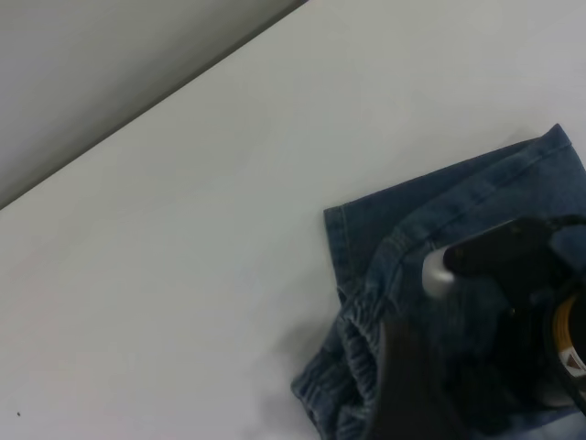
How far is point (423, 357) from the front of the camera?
0.106 meters

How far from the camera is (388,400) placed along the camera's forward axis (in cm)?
9.1

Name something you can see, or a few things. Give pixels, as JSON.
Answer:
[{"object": "pants", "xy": [385, 230]}]

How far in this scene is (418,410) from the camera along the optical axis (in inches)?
3.47

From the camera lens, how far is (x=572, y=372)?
122mm

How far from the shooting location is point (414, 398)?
0.091 m
